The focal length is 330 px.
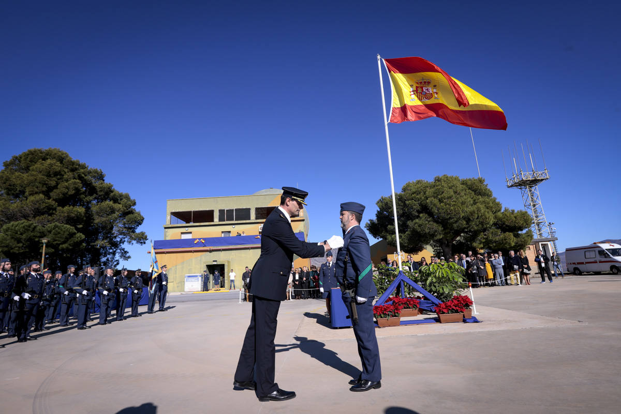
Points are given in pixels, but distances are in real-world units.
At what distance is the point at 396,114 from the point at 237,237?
28515 millimetres

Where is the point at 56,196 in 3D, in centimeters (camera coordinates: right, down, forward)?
(-2345, -98, 3031)

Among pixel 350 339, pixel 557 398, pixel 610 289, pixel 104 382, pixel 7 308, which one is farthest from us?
pixel 610 289

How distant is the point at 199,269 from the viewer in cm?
3481

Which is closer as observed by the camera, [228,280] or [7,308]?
[7,308]

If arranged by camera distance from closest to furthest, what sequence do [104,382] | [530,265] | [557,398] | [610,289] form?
[557,398] < [104,382] < [610,289] < [530,265]

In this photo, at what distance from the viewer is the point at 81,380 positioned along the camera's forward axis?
4.25 meters

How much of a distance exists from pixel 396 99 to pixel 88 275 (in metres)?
12.0

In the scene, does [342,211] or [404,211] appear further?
[404,211]

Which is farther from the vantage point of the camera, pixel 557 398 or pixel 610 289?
pixel 610 289

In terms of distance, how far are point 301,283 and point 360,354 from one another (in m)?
17.4

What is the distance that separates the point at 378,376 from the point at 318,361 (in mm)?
1401

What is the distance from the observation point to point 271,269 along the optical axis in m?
3.56

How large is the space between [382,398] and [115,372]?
373 cm

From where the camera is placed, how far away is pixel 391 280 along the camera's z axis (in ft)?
28.6

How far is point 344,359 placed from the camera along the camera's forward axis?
4.59 m

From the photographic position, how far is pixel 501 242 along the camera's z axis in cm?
2912

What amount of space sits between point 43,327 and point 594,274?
33034mm

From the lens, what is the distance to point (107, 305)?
11.3 m

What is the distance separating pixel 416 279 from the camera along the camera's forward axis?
27.1ft

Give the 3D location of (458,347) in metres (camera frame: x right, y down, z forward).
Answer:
(2.17, 2.06, 4.82)

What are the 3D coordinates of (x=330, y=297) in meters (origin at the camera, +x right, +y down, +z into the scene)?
(0.48, 2.18, 7.91)

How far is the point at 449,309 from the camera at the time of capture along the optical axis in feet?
23.4
